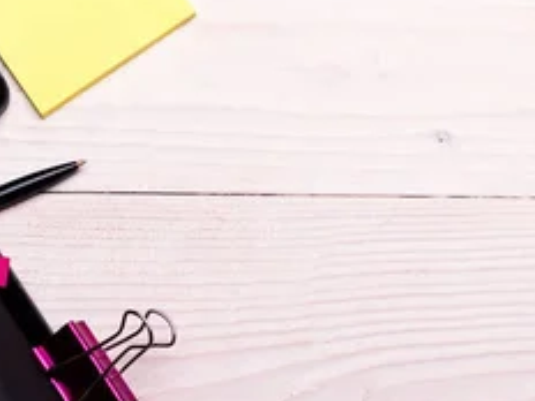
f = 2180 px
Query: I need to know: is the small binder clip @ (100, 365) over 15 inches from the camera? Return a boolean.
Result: True
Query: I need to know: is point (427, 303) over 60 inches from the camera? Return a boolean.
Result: False
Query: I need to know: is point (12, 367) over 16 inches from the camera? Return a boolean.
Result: True
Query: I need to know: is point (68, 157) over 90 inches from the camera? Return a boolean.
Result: False
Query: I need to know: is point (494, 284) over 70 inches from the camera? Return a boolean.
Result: False
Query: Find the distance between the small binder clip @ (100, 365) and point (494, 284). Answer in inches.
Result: 6.7 inches
